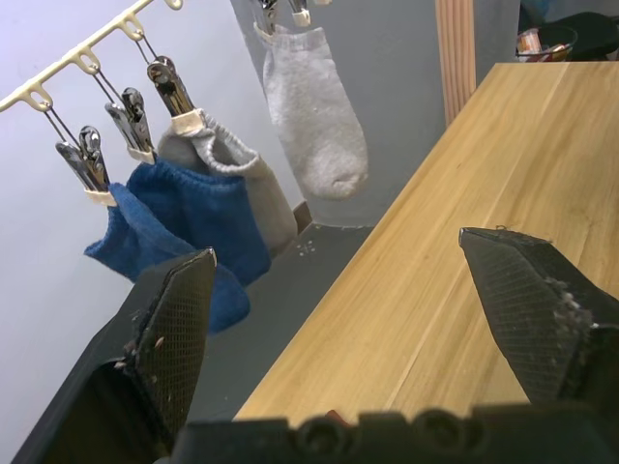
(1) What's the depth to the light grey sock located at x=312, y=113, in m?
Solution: It's 0.36 m away.
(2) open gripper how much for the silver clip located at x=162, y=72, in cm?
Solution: Probably around 2 cm.
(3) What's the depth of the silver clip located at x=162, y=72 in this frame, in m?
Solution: 0.25 m from the camera.
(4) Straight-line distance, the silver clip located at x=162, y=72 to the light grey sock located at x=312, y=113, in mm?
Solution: My estimate is 148 mm.
